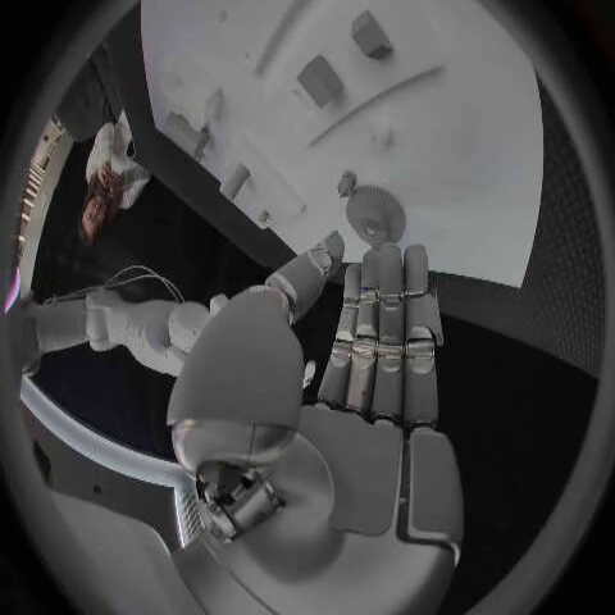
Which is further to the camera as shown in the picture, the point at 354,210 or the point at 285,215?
the point at 285,215

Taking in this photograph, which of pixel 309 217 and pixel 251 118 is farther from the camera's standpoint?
pixel 309 217

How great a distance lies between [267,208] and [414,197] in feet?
0.68

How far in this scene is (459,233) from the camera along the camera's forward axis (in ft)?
0.38

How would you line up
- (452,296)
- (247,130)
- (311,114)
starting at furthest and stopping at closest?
(452,296) → (247,130) → (311,114)

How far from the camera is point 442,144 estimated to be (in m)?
0.07

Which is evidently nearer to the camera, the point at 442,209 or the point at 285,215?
the point at 442,209

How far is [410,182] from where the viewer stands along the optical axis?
4.32 inches

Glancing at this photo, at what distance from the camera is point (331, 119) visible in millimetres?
97

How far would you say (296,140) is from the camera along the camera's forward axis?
5.06 inches

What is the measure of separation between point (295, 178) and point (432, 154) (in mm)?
143

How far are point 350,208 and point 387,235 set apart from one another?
4.3 centimetres

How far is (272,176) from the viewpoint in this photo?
18.0 centimetres

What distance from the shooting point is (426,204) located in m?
0.12

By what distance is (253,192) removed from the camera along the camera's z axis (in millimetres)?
226

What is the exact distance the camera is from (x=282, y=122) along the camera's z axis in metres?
0.12

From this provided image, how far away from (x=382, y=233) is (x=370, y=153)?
0.213 feet

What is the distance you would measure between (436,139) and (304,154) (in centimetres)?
11.4

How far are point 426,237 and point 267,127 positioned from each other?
17.9 cm

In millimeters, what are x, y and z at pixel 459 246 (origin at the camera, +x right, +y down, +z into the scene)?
(143, -46, 126)

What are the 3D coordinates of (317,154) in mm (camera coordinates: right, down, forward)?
(6, -111, 134)

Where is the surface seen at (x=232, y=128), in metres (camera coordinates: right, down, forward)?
(-0.086, -0.158, 0.142)

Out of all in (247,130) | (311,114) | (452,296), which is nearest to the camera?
(311,114)
